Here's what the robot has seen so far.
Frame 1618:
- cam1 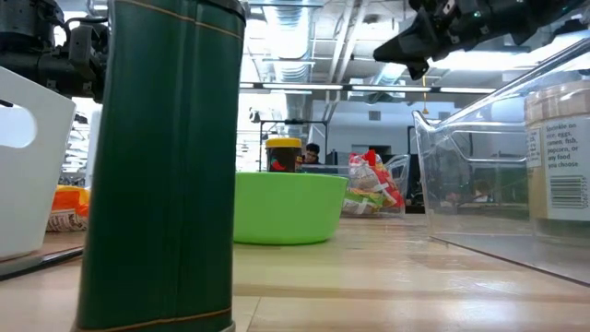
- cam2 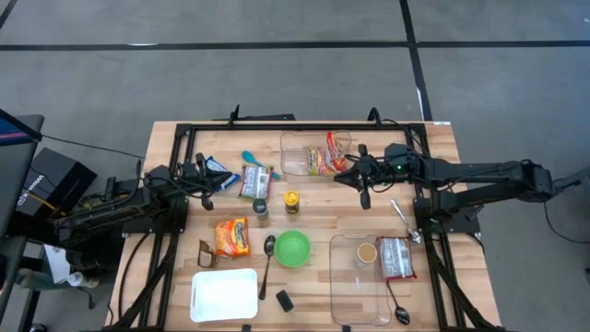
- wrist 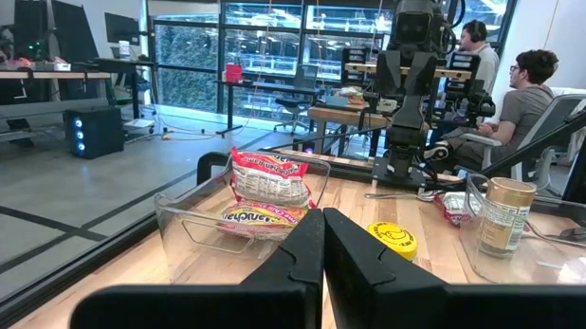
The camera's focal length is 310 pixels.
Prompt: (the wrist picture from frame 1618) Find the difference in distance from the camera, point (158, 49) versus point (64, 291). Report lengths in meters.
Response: My estimate is 4.792 m.

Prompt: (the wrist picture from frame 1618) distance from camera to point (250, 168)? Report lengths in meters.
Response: Close to 0.461 m.

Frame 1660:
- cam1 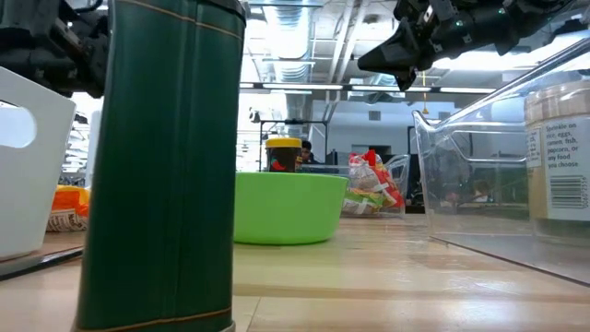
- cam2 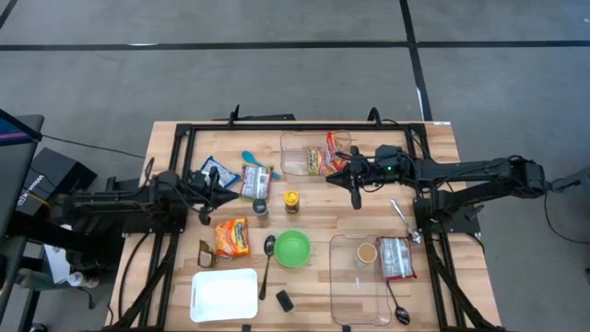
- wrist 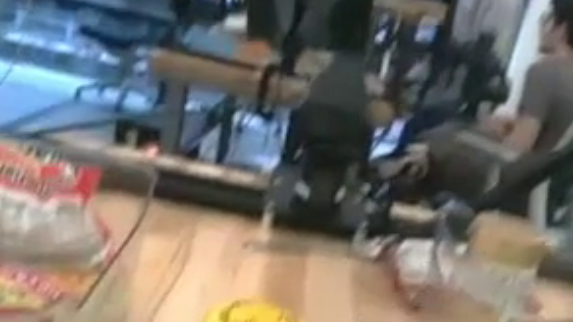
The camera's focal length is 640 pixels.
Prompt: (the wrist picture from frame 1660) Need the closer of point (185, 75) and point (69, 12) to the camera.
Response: Point (185, 75) sits closer.

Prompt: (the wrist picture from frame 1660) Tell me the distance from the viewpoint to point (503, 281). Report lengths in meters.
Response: 0.482 m, roughly.

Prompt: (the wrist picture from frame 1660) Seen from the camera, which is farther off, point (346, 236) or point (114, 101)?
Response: Point (114, 101) is the more distant one.

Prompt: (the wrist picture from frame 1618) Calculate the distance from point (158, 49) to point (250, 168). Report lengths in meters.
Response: Best guess: 5.479 m.

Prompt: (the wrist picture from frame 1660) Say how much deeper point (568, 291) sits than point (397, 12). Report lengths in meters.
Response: I'd say 0.292 m.

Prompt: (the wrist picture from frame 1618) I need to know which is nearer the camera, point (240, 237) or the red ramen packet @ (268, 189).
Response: It looks like point (240, 237) is nearer.

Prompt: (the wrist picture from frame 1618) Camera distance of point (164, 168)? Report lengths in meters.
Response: Point (164, 168) sits about 3.226 m away.

